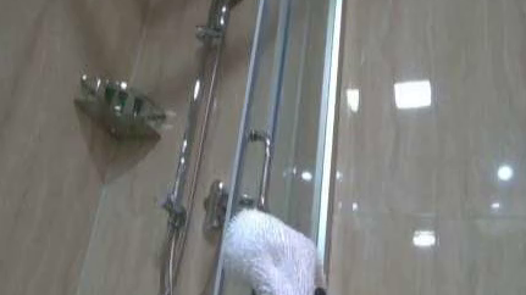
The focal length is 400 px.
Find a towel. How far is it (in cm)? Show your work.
Location: (266, 254)
Edge pixels: (254, 290), (314, 244)
Span in the image = √((314 - 254)² + (290 - 244)²) = 76 px
Real span ≈ 3.9 cm
Depth = focal length · real span / span in the image = 400 · 3.9 / 76 = 20.5 cm
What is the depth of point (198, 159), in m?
1.369
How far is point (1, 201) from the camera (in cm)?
113.5
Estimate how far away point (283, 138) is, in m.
0.878
